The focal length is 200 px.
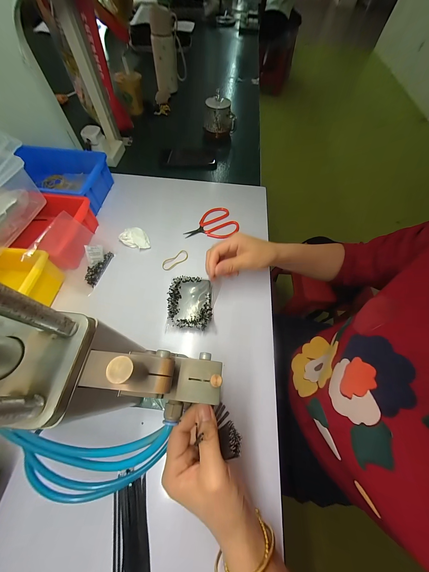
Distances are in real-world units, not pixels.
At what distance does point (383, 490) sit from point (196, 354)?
0.24 meters

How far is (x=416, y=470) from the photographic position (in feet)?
0.54

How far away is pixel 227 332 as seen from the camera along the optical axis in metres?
0.32

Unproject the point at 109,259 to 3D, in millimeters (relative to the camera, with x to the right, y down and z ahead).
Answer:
(-199, -50, 370)

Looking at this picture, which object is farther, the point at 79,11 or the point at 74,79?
the point at 74,79

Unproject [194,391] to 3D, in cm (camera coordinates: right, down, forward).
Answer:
(-1.4, 7.7, 14.4)

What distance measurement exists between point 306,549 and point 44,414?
2.660 feet

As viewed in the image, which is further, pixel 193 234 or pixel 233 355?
pixel 193 234

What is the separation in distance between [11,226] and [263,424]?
18.91 inches

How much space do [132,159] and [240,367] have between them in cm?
64.4

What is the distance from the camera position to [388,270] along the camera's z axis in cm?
29.6

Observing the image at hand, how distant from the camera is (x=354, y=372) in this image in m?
0.24

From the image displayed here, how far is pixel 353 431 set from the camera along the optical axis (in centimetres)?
22.1

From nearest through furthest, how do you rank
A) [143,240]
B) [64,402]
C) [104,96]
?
[64,402] < [143,240] < [104,96]

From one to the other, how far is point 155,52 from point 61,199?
2.310 ft

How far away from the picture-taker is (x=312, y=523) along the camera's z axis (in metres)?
0.56

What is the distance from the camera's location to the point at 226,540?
170 mm

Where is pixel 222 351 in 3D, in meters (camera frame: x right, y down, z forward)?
(0.012, 0.102, 0.307)

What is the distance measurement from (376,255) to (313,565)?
758mm

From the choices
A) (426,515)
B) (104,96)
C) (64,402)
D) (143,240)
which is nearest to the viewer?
(64,402)

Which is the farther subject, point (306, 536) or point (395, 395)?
point (306, 536)

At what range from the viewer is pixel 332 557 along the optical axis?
50.0 centimetres

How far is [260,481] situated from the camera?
0.24 meters
